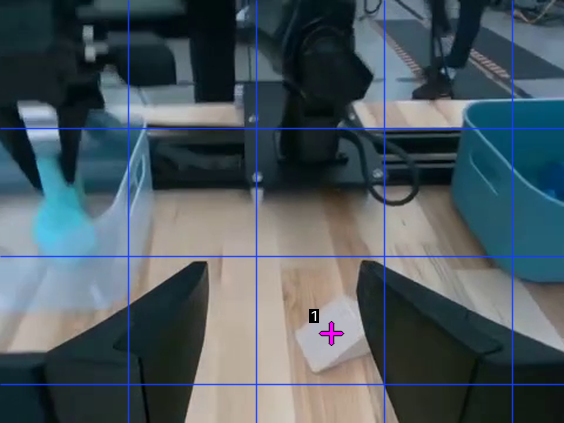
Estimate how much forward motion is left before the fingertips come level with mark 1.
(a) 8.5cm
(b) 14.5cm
(a)
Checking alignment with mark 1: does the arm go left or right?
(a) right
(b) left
(a)
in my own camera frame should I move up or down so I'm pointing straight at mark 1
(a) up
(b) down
(b)
